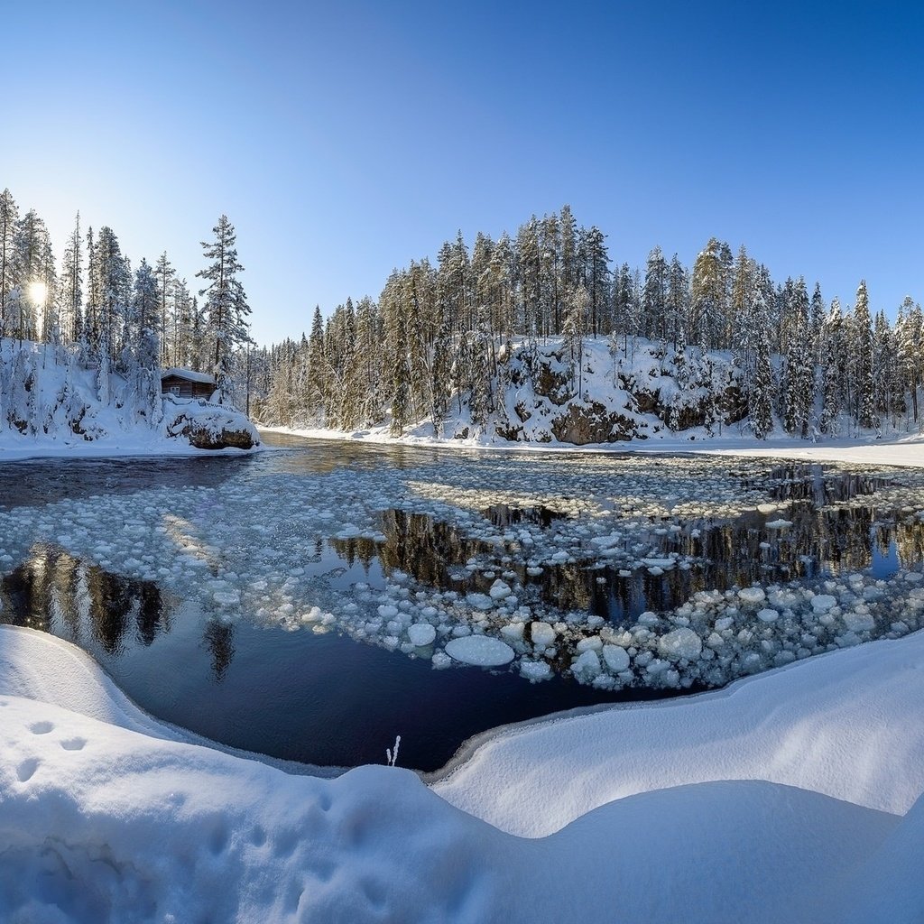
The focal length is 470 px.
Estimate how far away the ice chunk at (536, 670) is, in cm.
486.7
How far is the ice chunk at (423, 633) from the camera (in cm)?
559.8
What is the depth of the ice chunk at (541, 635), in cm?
559.0
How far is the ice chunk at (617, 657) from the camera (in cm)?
504.3
